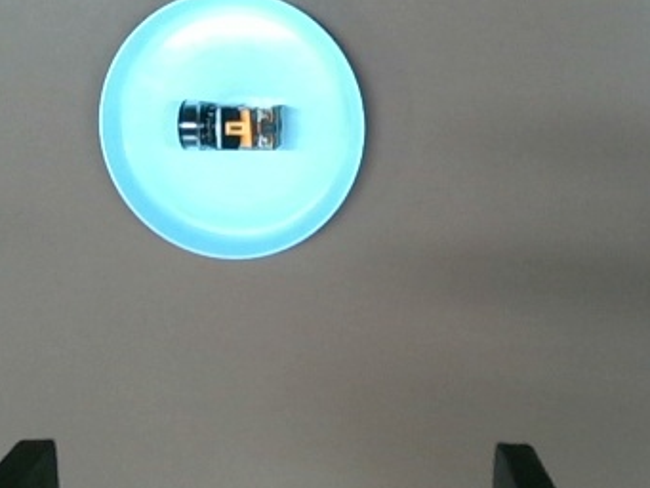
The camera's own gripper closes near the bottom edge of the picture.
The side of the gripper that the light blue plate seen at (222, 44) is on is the left.
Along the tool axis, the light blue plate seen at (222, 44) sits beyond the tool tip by 0.36 meters.
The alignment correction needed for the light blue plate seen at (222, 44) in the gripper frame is 0.06 meters to the left and 0.14 meters up.
